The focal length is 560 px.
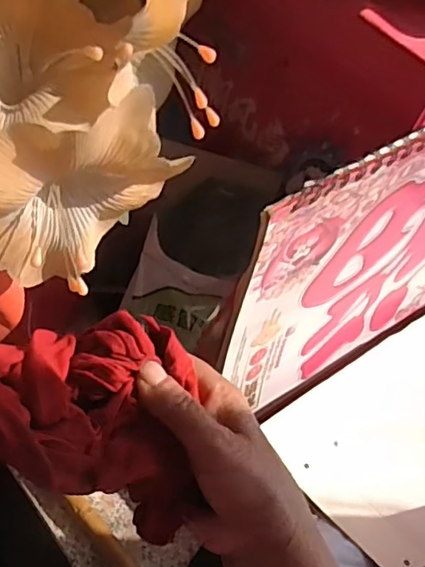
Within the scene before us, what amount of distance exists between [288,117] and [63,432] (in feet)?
1.041

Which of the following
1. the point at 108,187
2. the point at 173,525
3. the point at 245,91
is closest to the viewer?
the point at 173,525

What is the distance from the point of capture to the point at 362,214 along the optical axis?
0.416 m

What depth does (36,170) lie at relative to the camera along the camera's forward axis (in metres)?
0.269

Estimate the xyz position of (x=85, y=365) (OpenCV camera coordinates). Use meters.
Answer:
(-0.062, 0.040, 0.269)

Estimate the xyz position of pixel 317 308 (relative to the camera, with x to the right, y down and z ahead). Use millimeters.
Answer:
(81, 26, 491)

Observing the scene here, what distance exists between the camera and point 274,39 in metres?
0.465

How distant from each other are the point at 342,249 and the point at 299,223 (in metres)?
0.080

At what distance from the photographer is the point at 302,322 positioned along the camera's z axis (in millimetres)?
488

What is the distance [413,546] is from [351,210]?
0.280 m

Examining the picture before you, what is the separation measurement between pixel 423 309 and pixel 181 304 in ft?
1.052

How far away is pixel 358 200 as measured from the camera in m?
0.399

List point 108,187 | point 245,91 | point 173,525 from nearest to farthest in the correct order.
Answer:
point 173,525 < point 108,187 < point 245,91

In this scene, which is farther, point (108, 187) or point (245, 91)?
point (245, 91)

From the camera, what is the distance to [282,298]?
43.2 cm

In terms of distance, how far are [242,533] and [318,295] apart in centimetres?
23.5

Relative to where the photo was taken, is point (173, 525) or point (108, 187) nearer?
point (173, 525)

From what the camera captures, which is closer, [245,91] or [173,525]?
[173,525]

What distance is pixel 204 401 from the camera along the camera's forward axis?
298 millimetres

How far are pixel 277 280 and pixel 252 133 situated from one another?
0.494 ft

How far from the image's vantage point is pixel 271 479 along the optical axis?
0.266m

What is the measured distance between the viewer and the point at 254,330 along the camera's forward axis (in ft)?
1.434

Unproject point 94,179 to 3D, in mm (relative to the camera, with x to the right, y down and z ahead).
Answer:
(-64, -52, 307)
